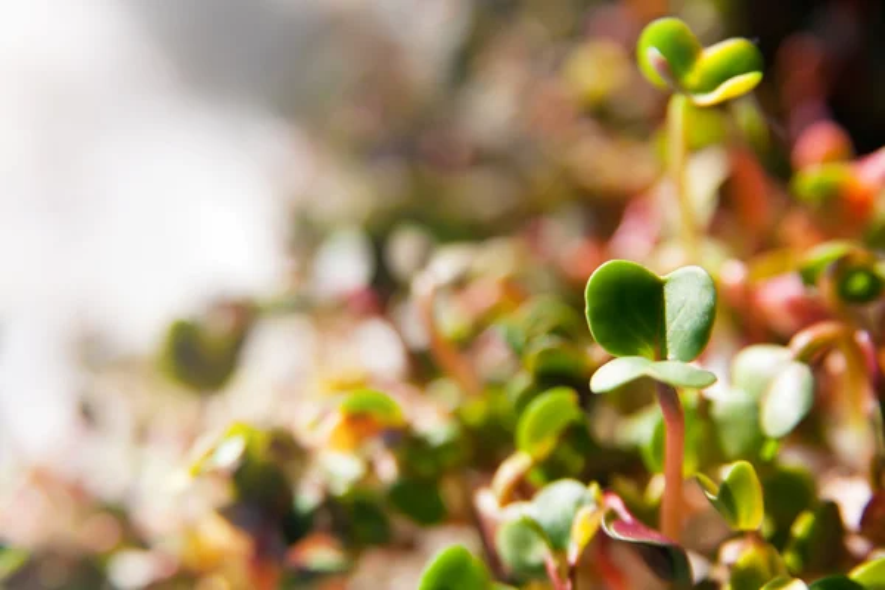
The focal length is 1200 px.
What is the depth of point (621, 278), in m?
0.115
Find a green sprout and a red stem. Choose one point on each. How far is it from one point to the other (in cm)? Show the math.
Green sprout: at (654, 348), depth ≈ 11.5 cm
Red stem: at (671, 460), depth ≈ 12.3 cm
Offset across the image ≈ 1.2 cm
Depth offset = 12.3 - 11.5 = 0.8 cm
Total distance = sqrt(offset across the image^2 + depth offset^2) = sqrt(1.2^2 + 0.8^2) = 1.4 cm
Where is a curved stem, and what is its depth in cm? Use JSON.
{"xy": [680, 173], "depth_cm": 15.5}
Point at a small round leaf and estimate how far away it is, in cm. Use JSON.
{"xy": [546, 421], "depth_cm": 13.3}
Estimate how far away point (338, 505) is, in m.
0.150
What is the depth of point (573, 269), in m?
0.201
